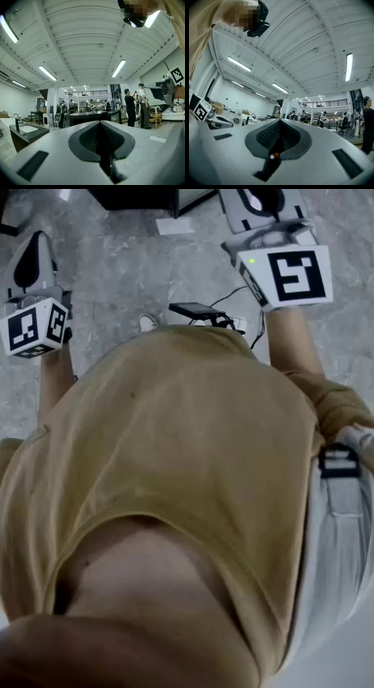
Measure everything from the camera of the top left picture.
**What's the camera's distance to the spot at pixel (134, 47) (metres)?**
1.18 meters.

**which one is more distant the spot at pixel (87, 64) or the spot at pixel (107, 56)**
The spot at pixel (87, 64).

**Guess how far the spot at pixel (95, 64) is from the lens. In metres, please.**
2.13 meters.

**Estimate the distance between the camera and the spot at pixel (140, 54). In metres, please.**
1.37 meters.

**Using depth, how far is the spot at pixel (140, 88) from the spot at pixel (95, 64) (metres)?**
2.28 meters.

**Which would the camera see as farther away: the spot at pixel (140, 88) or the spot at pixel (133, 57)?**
The spot at pixel (140, 88).

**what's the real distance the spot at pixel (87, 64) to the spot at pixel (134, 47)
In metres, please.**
1.91 meters.

